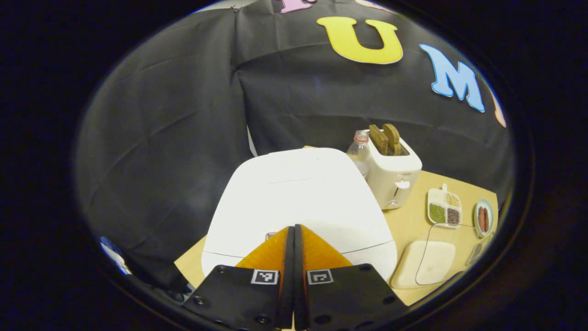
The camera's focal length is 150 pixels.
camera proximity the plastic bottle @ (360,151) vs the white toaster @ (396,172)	white toaster
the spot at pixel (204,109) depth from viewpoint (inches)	22.8
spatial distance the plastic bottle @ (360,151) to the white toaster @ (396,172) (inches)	4.4
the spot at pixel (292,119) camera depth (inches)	28.0
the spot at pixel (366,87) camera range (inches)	18.3
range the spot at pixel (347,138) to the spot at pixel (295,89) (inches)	14.3
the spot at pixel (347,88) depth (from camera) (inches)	20.0
